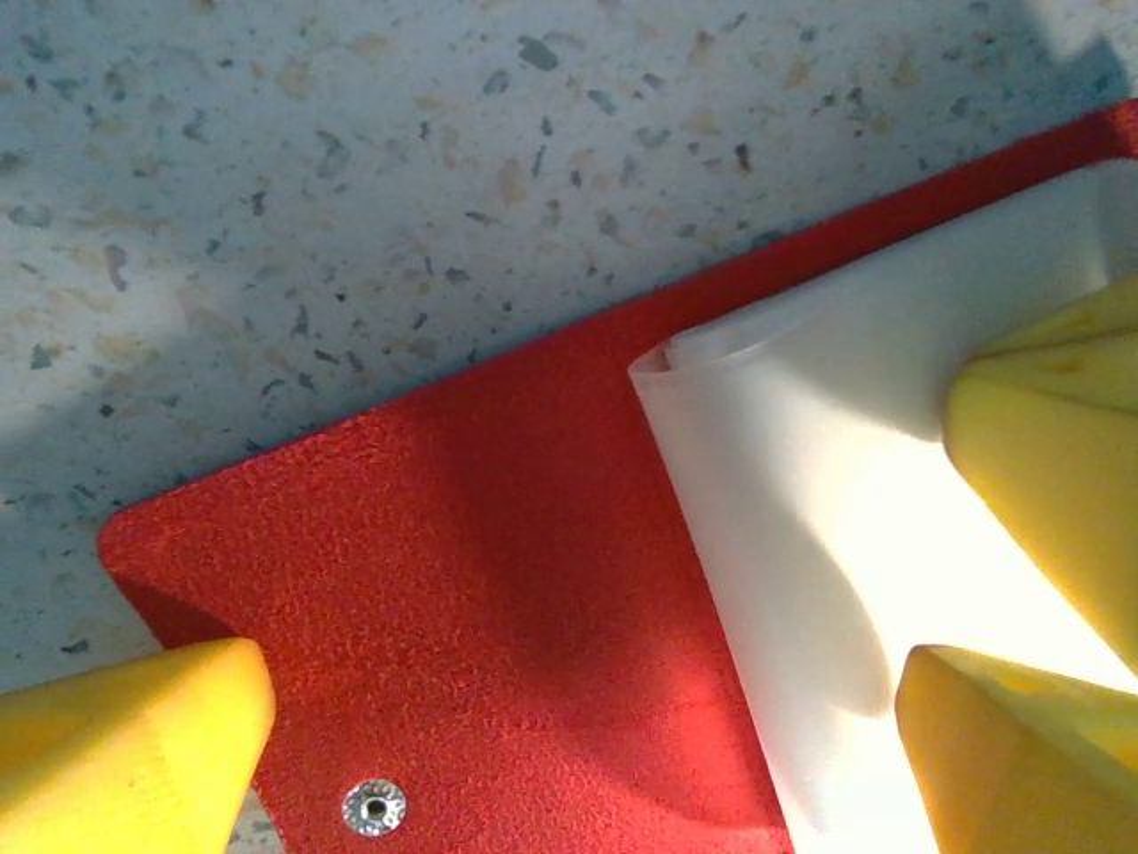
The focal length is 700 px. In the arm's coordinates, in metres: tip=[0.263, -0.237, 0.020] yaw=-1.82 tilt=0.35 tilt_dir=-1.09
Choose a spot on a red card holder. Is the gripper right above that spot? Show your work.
Red card holder: pixel (445, 534)
Spot straight below the gripper: (562, 644)
Offset right in the image ≈ -0.016 m
Offset up in the image ≈ 0.020 m
Image right, in the arm's axes = (cos(yaw), sin(yaw)) = (cos(-1.82), sin(-1.82)) = (-0.247, -0.969)
Image up, in the arm's axes = (-sin(yaw), cos(yaw)) = (0.969, -0.247)
Move = offset right × image right + offset up × image up = -0.016 × (-0.247, -0.969) + 0.020 × (0.969, -0.247) = (0.023, 0.011) m
Target = tip + move = (0.263, -0.237) + (0.023, 0.011) = (0.286, -0.226) m
Distance to move = √(0.023² + 0.011²) = 0.025 m
Lined up (within 0.02 m)? 0.025 ≥ 0.02, so no
